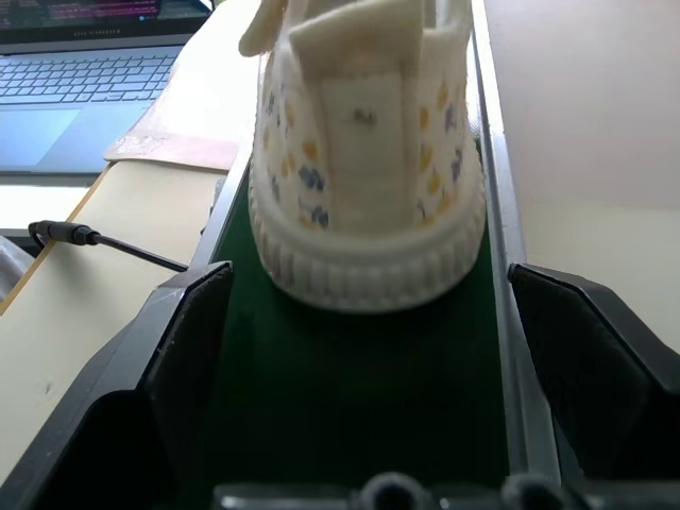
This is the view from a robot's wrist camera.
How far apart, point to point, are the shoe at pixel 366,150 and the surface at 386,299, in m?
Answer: 0.034 metres
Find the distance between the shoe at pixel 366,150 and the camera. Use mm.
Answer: 85 millimetres
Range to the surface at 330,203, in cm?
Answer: 9.5 centimetres
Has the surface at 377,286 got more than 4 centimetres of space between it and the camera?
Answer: Yes
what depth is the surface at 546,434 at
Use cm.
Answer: 8.8 centimetres
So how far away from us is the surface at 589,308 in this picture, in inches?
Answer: 2.8 inches
